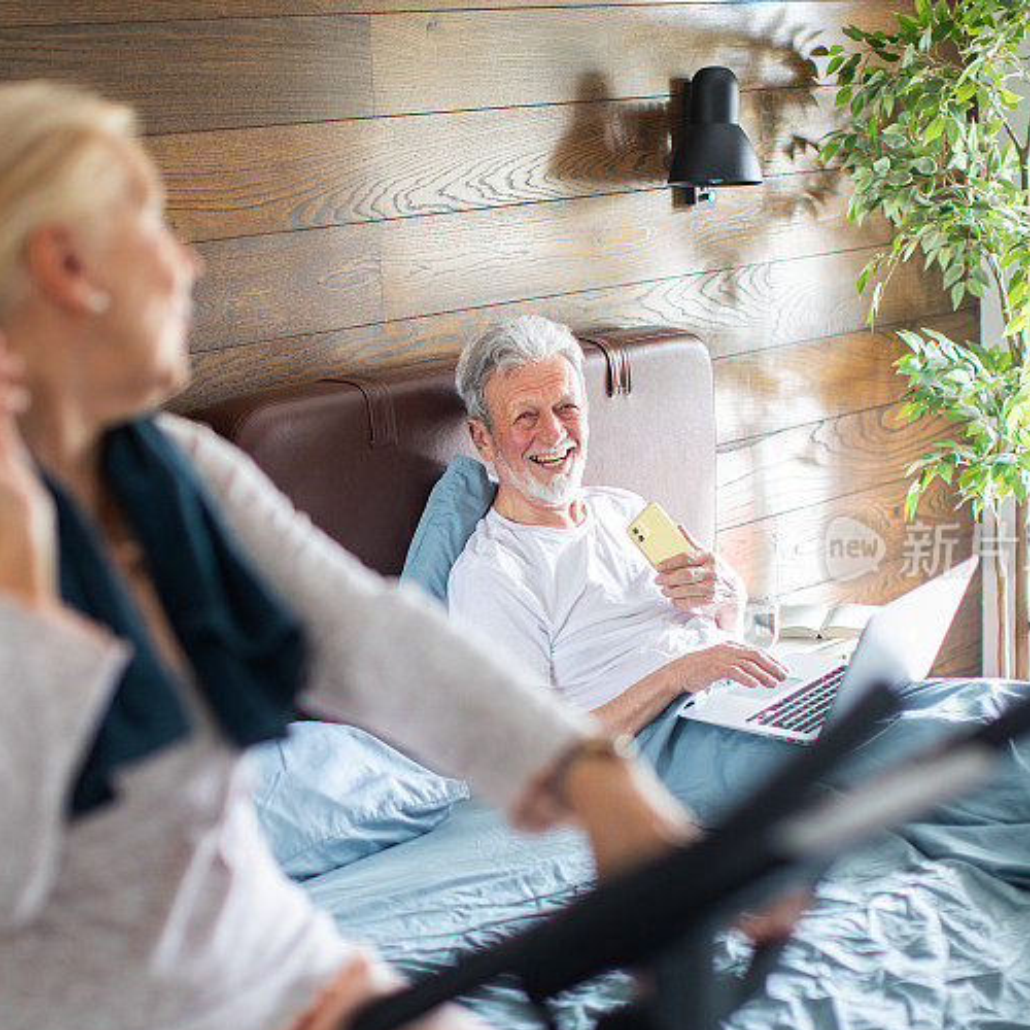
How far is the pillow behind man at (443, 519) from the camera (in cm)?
236.9
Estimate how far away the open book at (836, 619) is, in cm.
292.2
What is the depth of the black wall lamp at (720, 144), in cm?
277.5
